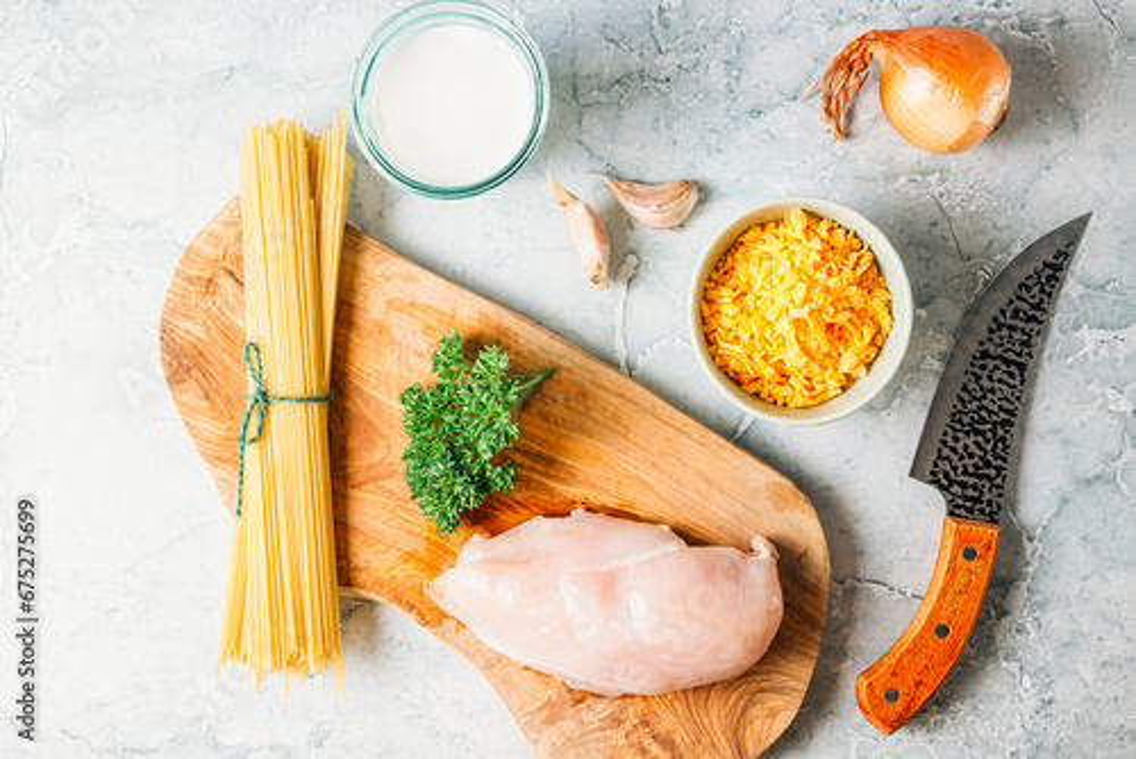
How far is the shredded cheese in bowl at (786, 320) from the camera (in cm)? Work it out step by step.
Edges: (797, 208), (797, 408)
Actual size ≈ 8.9 cm
Size in the image = 408 - 208 = 200 px
Focal length ≈ 1710 px
Depth = focal length · actual size / size in the image = 1710 · 8.9 / 200 = 76.1 cm
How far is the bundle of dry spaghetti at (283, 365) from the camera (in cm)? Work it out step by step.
Edges: (290, 121), (279, 673)
Actual size ≈ 25.2 cm
Size in the image = √((290 - 279)² + (673 - 121)²) = 552 px
Depth = focal length · actual size / size in the image = 1710 · 25.2 / 552 = 78.1 cm
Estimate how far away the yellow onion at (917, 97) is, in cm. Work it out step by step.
Edges: (812, 87), (1005, 113)
Actual size ≈ 8.7 cm
Size in the image = √((1005 - 812)² + (113 - 87)²) = 195 px
Depth = focal length · actual size / size in the image = 1710 · 8.7 / 195 = 76.3 cm
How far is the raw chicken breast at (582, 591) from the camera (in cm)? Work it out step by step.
Edges: (426, 584), (776, 634)
Actual size ≈ 15.9 cm
Size in the image = √((776 - 426)² + (634 - 584)²) = 354 px
Depth = focal length · actual size / size in the image = 1710 · 15.9 / 354 = 76.8 cm
